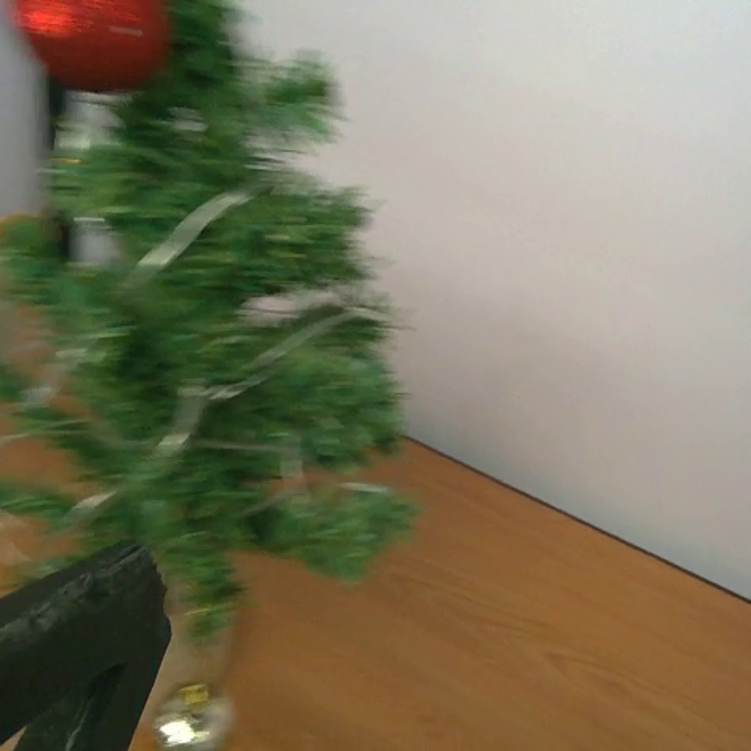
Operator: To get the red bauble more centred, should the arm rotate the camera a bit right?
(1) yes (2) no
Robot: 2
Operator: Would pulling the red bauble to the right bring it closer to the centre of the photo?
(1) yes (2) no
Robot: 1
